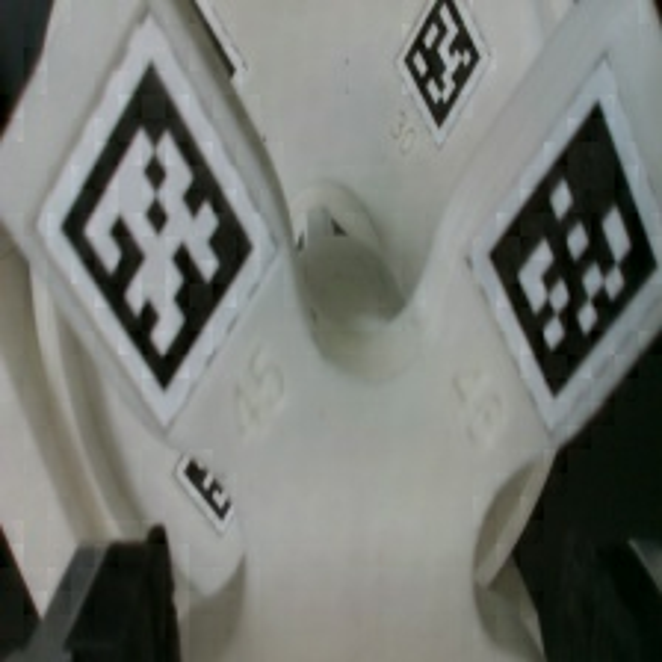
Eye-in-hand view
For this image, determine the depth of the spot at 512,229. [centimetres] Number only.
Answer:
7.3
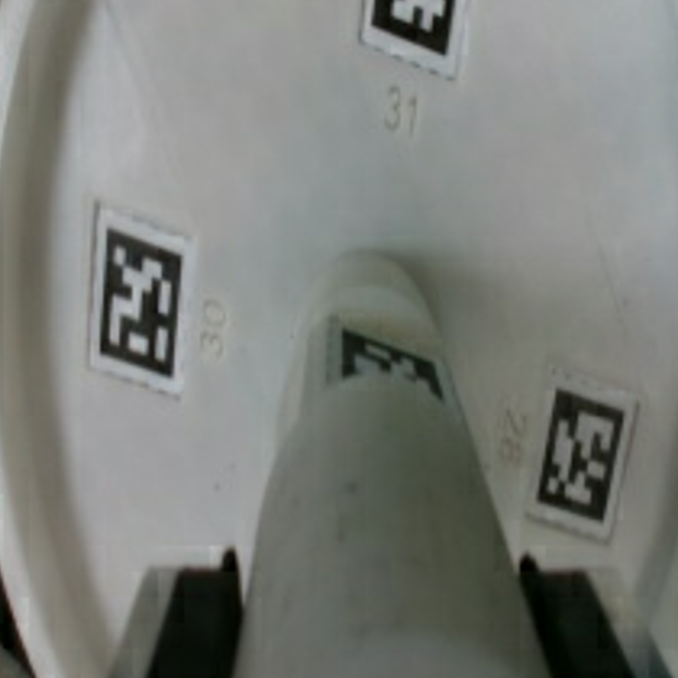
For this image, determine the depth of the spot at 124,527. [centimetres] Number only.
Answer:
15.2
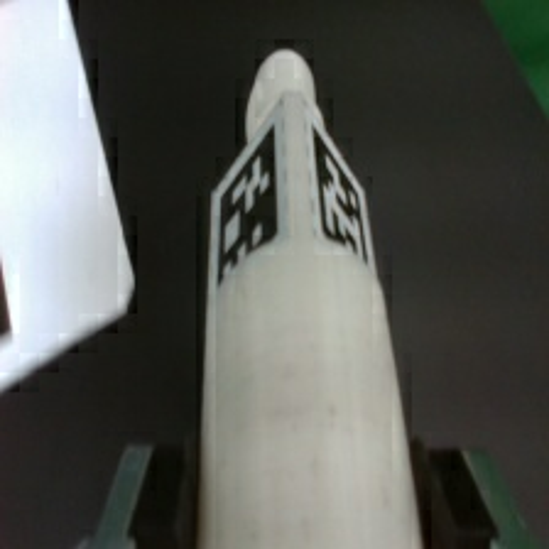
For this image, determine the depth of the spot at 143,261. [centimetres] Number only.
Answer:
17.2
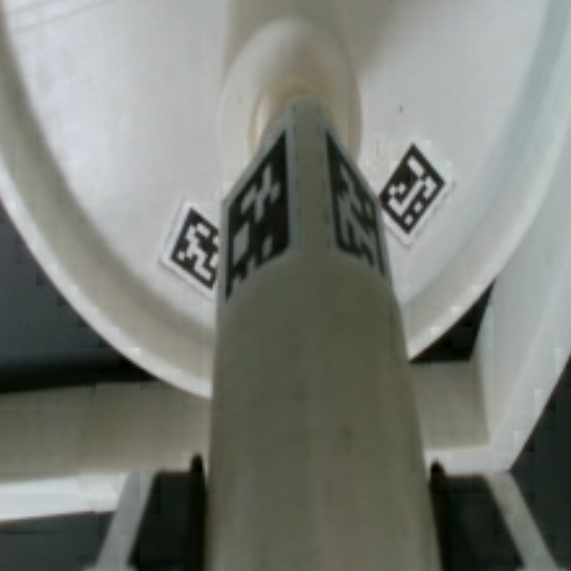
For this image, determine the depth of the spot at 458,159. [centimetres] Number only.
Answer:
16.2
